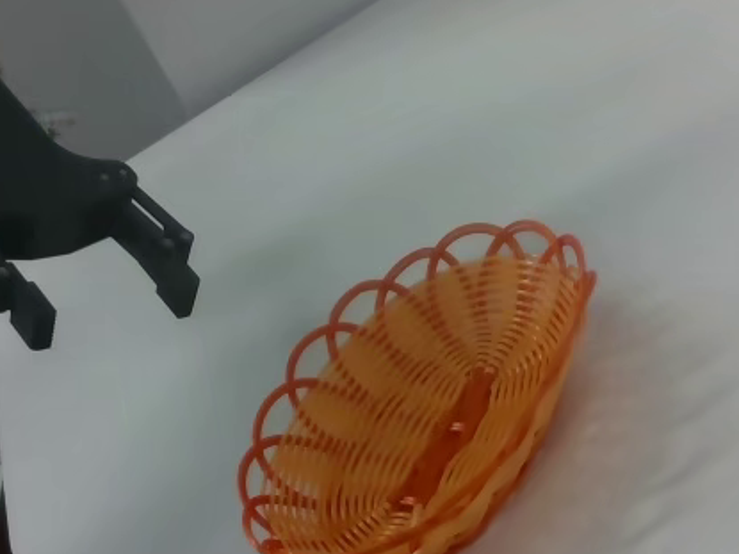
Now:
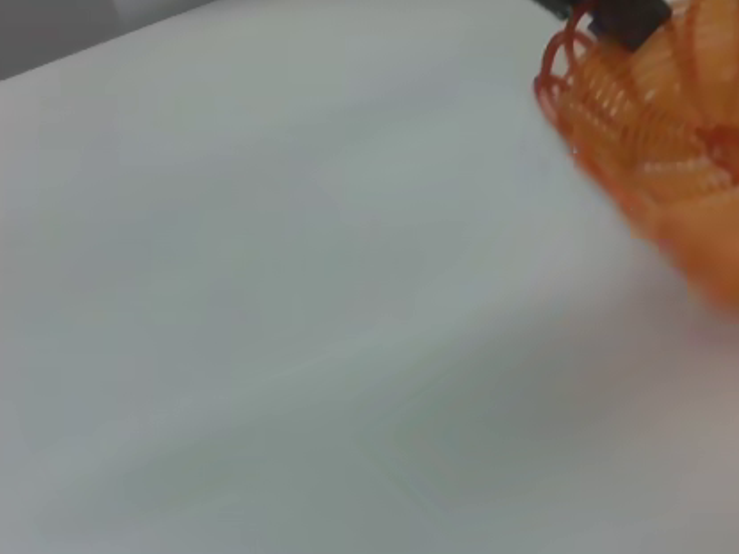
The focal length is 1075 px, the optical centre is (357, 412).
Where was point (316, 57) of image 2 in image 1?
[372, 114]
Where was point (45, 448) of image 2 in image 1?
[185, 549]
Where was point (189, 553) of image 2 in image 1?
out of view
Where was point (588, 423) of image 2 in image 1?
[691, 458]
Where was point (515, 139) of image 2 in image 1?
[577, 170]
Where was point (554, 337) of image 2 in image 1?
[645, 373]
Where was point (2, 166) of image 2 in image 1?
[101, 273]
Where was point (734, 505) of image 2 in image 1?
out of view
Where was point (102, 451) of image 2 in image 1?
[237, 546]
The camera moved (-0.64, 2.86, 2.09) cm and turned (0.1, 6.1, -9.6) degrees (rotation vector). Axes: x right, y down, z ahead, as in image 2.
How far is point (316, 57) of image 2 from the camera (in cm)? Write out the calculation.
In image 1: (372, 114)
Lens distortion: small
Without the rotation = (372, 114) rotated by (-0.1, -6.1, 9.6) degrees = (307, 113)
Disparity in y = 113 − 57 = 56 px
Pixels from centre = 113 − 412 = -299 px
Depth = (focal length × move down − pixels from centre × move ahead) ÷ disparity = (1075 × 2.86 − (-299) × 2.09) ÷ 56 = (3074.5 − (-624.91)) ÷ 56 = 3699.41 ÷ 56 = 66.1 cm
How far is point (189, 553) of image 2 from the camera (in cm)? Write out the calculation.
In image 1: out of view, so can't triangulate
Estimated depth ≈ 36.1 cm
